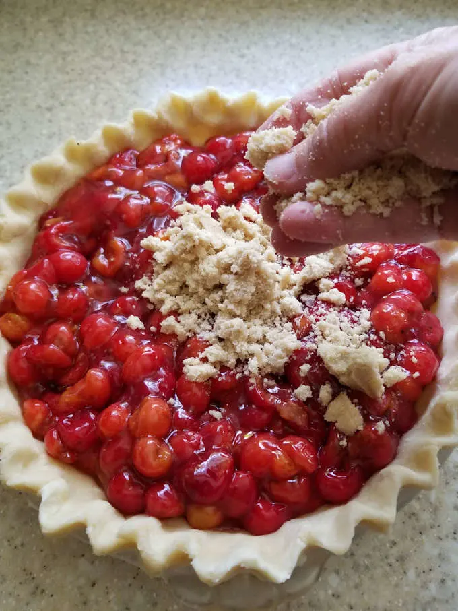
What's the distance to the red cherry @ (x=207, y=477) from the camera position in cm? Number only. 39.6
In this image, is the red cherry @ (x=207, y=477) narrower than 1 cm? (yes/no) no
